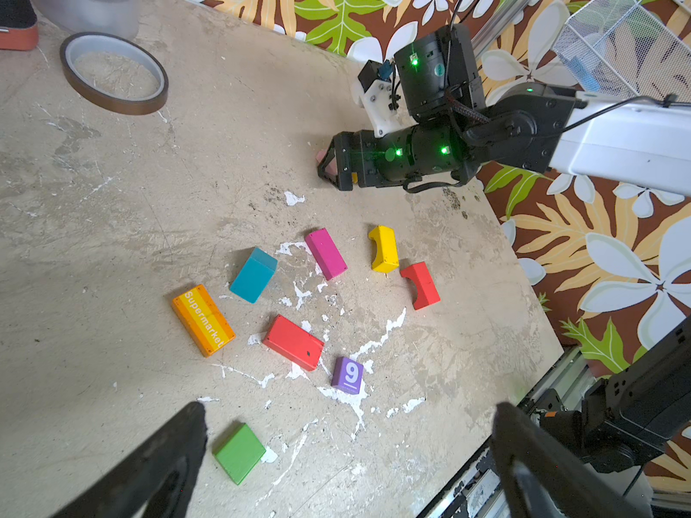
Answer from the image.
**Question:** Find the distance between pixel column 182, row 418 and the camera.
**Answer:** 0.08 m.

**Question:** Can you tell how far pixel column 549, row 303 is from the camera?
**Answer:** 0.71 m.

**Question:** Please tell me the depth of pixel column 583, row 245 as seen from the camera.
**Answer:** 0.64 m.

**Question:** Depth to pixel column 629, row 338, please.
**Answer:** 0.60 m.

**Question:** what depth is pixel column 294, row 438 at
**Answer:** 0.28 m.

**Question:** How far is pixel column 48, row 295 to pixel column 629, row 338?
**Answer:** 0.91 m.

